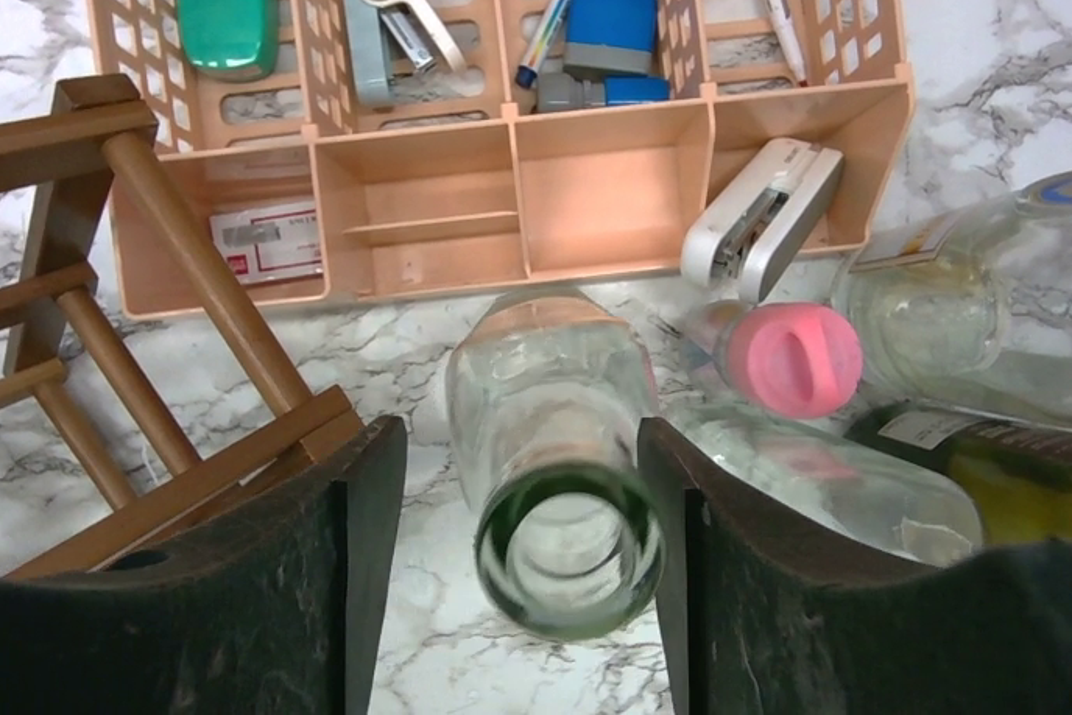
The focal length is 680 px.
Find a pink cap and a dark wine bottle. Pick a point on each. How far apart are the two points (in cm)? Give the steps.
Pink cap: pixel (795, 348), depth ≈ 23.2 cm
Dark wine bottle: pixel (1066, 485), depth ≈ 21.8 cm
Gap in the image plane ≈ 9.6 cm
Depth gap = 23.2 - 21.8 = 1.4 cm
Distance = sqrt(gap in the image plane^2 + depth gap^2) = sqrt(9.6^2 + 1.4^2) = 9.7 cm
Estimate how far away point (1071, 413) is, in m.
0.229
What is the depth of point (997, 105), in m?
0.360
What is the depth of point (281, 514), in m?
0.091
